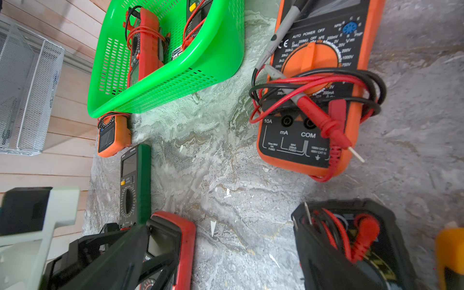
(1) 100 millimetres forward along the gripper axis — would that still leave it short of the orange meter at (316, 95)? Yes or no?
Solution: no
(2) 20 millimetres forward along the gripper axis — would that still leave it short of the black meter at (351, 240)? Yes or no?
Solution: no
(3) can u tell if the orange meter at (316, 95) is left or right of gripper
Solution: right
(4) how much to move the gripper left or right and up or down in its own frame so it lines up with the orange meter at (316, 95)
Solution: 76 millimetres right, then 61 millimetres up
